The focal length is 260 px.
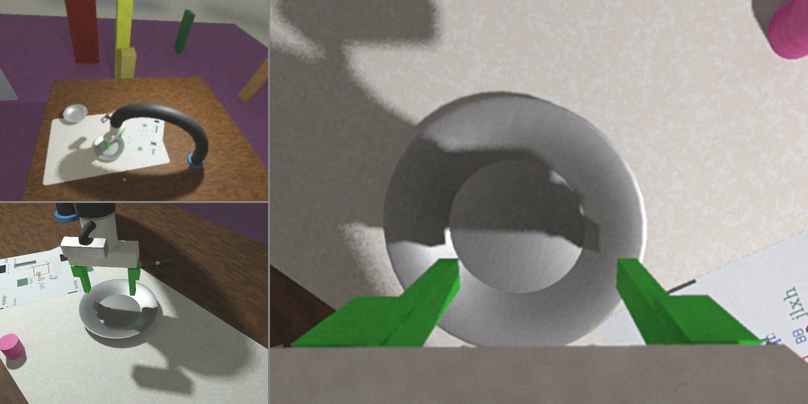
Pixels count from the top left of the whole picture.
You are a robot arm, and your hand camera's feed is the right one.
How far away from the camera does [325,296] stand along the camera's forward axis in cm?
22.0

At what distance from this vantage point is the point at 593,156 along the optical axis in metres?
0.168

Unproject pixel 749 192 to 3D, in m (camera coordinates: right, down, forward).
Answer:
(0.151, -0.007, 0.177)

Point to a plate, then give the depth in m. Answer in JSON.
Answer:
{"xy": [516, 220], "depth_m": 0.191}

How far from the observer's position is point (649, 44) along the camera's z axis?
168 millimetres

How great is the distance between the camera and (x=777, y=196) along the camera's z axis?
0.176 m

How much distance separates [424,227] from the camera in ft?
0.626

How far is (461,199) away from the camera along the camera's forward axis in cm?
19.2

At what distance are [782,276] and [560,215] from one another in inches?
6.85

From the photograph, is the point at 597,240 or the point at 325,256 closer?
the point at 597,240

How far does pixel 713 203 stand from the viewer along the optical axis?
0.592 feet

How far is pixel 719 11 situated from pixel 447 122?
19.2 centimetres

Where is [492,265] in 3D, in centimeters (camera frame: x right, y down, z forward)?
(-3.6, 4.9, 19.8)

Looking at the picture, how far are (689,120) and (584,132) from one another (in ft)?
0.254

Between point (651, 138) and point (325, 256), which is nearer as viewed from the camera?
point (651, 138)

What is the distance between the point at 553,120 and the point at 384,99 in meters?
0.125

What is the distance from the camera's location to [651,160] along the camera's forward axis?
0.179 m
